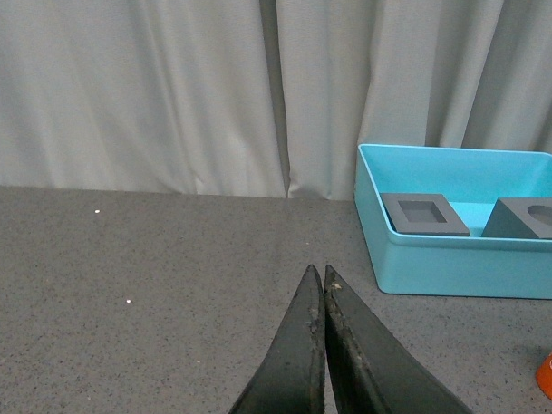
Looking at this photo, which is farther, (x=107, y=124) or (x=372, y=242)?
(x=107, y=124)

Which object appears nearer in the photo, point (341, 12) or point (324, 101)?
point (341, 12)

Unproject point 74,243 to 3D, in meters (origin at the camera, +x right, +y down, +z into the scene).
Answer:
(-0.295, 0.053, 0.529)

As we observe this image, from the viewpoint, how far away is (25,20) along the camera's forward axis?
1.675 ft

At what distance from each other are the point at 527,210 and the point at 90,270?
0.588 metres

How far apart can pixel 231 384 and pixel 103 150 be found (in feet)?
1.475

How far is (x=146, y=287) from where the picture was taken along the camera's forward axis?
456 millimetres

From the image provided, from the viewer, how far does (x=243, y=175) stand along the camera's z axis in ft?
2.075

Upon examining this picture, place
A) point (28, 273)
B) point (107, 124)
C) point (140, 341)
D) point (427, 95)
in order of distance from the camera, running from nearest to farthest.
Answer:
point (140, 341) → point (28, 273) → point (427, 95) → point (107, 124)

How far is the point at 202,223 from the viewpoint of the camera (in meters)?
0.580

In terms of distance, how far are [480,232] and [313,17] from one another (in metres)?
0.412

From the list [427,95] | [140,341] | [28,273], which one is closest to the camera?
[140,341]

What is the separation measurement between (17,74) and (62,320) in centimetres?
39.2

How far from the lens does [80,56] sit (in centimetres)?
52.2

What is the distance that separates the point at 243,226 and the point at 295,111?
0.634 feet

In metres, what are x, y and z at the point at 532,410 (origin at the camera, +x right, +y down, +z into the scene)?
(0.241, 0.191, 0.332)

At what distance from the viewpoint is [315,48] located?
497mm

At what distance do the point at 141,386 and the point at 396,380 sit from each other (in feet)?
1.161

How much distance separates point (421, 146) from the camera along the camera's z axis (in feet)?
1.938

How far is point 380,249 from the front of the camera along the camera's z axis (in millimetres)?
445

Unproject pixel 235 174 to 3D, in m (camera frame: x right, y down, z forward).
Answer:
(-0.071, -0.057, 0.632)

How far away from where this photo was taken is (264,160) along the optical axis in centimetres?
60.9
